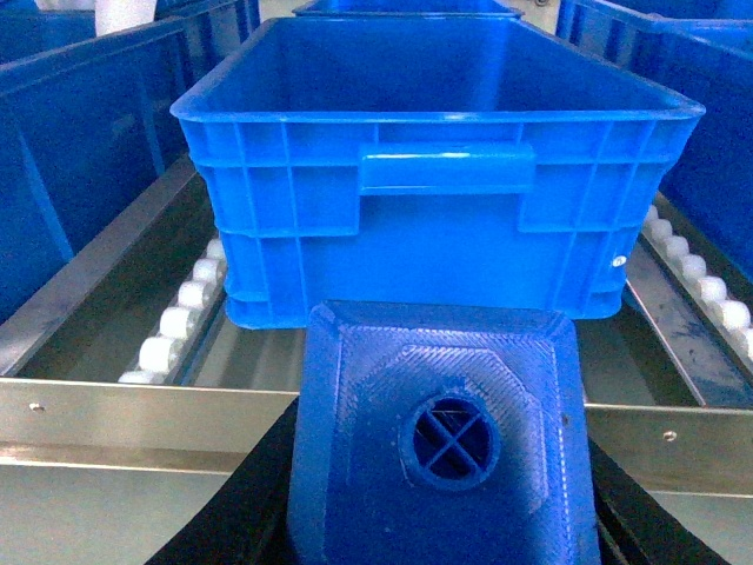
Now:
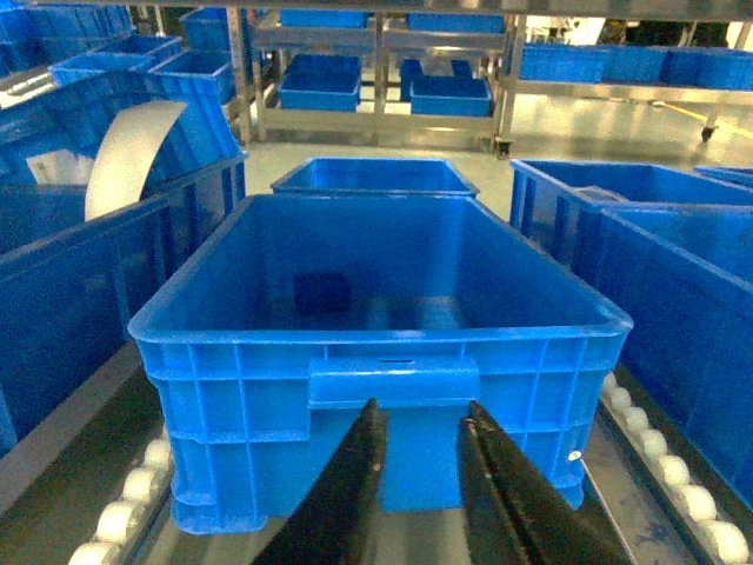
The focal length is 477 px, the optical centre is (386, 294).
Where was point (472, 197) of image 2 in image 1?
[516, 18]
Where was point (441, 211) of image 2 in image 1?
[482, 34]
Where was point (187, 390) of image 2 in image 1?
[235, 178]
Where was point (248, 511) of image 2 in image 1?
[299, 309]
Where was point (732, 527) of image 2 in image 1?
out of view
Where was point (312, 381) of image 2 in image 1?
[362, 166]
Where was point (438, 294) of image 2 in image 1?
hidden
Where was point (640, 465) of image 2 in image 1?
[678, 285]
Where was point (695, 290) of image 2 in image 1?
out of view
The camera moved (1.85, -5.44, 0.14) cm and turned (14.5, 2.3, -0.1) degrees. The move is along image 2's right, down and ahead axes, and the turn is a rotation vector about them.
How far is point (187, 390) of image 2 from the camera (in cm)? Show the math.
In image 1: (235, 178)
Lens distortion: small
With the camera's turn undone = (235, 178) rotated by (-14.5, -2.3, 0.1) degrees = (218, 300)
Shift in y = 300 - 390 = -90 px
Pixels from centre = 300 - 294 = 6 px
Depth = (focal length * move down - pixels from centre * move ahead) / shift = (477 * (-5.44) - 6 * 0.14) / (-90) = (-2594.88 - 0.84) / (-90) = -2595.72 / (-90) = 28.8 cm
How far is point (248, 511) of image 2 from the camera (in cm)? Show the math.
In image 1: (299, 309)
Lens distortion: small
With the camera's turn undone = (299, 309) rotated by (-14.5, -2.3, 0.1) degrees = (275, 434)
Shift in y = 434 - 511 = -77 px
Pixels from centre = 434 - 294 = 140 px
Depth = (focal length * move down - pixels from centre * move ahead) / shift = (477 * (-5.44) - 140 * 0.14) / (-77) = (-2594.88 - 19.6) / (-77) = -2614.48 / (-77) = 34.0 cm
